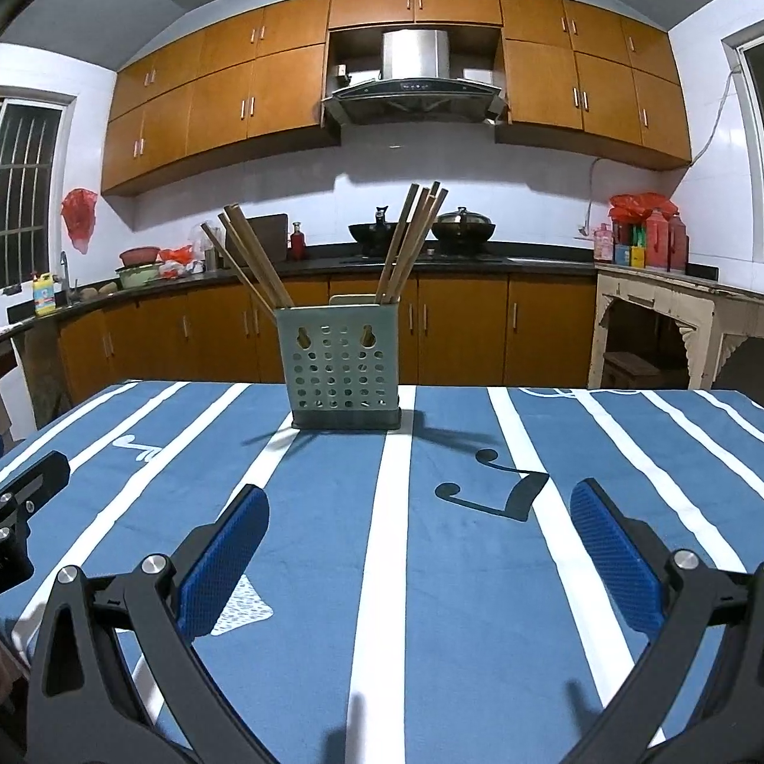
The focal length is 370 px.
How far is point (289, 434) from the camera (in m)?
0.399
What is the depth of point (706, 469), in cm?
30.3
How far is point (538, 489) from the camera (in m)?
0.304
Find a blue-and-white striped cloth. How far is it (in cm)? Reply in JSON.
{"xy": [393, 624], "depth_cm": 17.9}
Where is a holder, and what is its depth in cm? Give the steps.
Pixel: (337, 350)
Edges: (283, 364), (398, 361)
Size in the image = sqrt((398 - 283)^2 + (364 - 361)^2) = 115 px
Physical size ≈ 12.8 cm
Distance = focal length * physical size / size in the image = 370 * 12.8 / 115 = 41.2 cm
